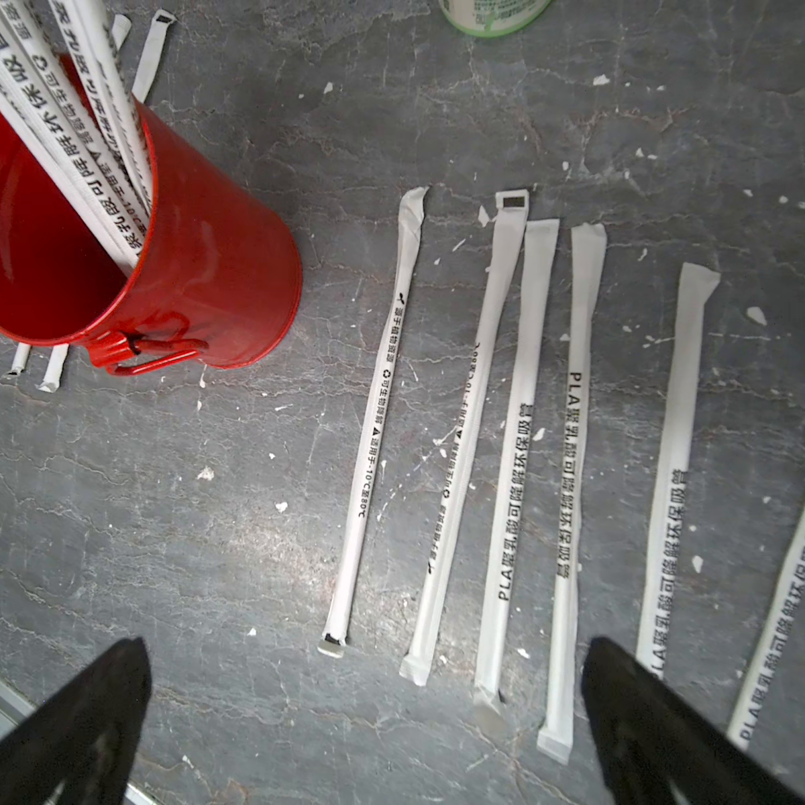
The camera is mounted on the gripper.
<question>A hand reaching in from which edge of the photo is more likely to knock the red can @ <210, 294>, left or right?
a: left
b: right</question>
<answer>a: left</answer>
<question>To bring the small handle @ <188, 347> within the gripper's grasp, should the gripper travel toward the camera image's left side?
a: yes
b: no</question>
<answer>a: yes</answer>
